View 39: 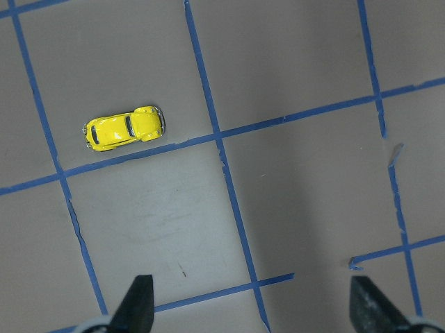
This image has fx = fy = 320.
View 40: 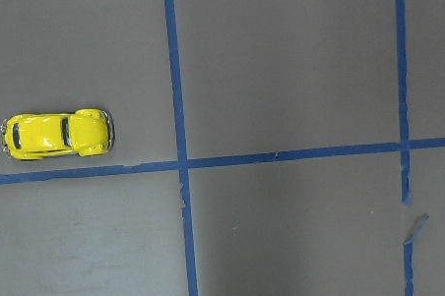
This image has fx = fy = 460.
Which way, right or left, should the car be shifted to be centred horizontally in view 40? right
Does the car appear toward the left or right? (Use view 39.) left
